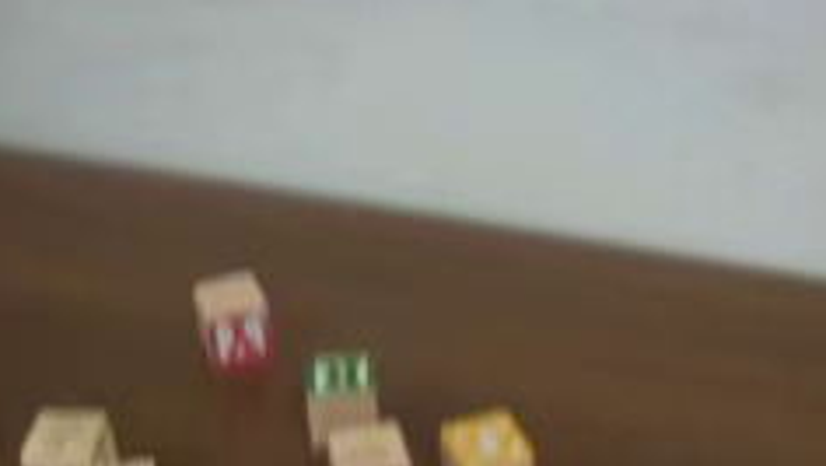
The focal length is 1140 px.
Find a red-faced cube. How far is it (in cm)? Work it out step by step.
Pixel: (229, 296)
Edges: (228, 274), (238, 368)
Size in pixels = sqrt((238 - 228)^2 + (368 - 274)^2) = 95 px
Physical size ≈ 4.6 cm
Distance = focal length * physical size / size in pixels = 1140 * 4.6 / 95 = 55.2 cm
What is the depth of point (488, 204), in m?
0.659
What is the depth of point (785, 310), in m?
0.574
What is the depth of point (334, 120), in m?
0.667
